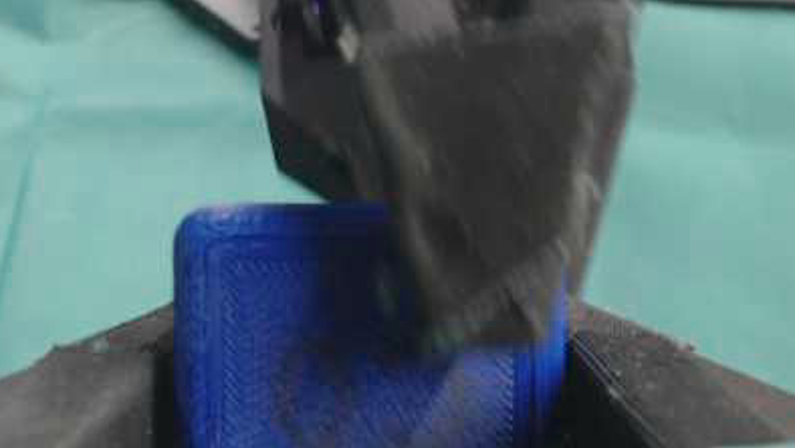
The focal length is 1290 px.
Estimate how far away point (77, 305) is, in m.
0.538
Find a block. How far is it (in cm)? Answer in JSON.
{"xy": [327, 430], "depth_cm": 14.0}
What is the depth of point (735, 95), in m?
0.626
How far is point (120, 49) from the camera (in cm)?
63.2
